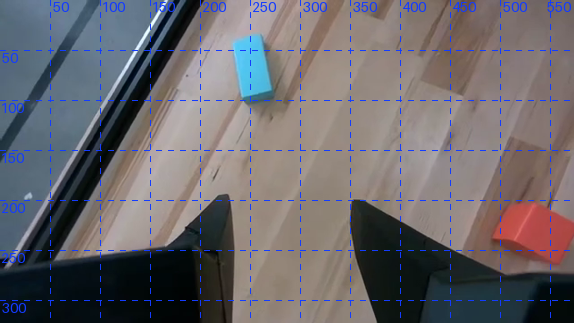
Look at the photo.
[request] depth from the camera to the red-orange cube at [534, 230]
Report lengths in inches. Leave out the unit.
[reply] 7.3
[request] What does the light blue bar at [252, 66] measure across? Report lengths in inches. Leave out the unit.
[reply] 1.1
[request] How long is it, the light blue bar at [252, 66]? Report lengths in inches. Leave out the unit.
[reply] 2.5
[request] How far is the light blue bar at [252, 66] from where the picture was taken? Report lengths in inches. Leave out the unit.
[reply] 10.4
